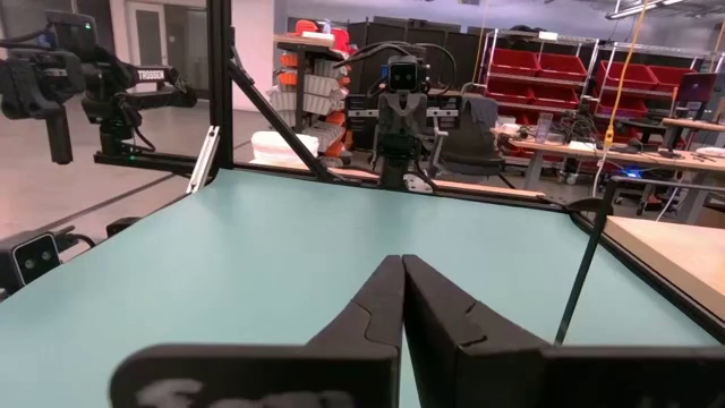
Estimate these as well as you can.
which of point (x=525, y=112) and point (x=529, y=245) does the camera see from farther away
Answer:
Point (x=525, y=112) is the farther one.
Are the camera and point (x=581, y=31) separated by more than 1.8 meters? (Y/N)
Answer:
Y
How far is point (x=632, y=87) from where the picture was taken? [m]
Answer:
Somewhere near 3.66 meters.
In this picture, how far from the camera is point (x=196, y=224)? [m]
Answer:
Close to 0.53 meters.
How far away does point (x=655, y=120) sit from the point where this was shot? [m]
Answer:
About 3.42 meters from the camera.
